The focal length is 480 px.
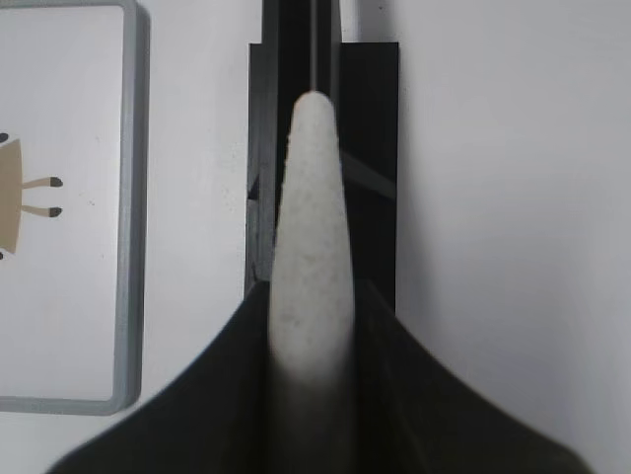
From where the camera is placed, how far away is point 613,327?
243 millimetres

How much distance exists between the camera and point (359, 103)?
249 mm

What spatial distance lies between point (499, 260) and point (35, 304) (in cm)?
24.1

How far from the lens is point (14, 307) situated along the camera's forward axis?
0.841ft

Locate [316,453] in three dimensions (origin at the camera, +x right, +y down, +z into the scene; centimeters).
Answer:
(0.0, 4.1, 8.5)

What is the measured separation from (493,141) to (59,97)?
0.227m

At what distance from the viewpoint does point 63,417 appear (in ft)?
0.850

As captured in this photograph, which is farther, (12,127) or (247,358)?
(12,127)

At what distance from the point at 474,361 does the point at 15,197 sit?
9.98 inches

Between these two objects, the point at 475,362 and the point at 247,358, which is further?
the point at 475,362

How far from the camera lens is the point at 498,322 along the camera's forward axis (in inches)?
9.71

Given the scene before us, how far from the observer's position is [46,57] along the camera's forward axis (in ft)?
0.847

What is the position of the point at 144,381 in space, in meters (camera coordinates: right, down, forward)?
(-0.091, 0.086, 0.257)

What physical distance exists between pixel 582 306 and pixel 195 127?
0.715ft

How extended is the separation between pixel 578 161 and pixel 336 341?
20.4cm

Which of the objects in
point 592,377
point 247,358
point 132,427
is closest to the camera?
point 132,427

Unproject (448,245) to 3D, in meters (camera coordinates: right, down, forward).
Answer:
(0.067, 0.013, 0.249)

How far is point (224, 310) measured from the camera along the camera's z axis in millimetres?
256

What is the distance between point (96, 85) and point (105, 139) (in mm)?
29

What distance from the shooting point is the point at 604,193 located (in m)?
0.244

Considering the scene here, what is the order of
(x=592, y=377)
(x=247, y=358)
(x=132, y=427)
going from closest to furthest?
(x=132, y=427), (x=247, y=358), (x=592, y=377)

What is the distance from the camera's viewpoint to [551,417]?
24.4 cm
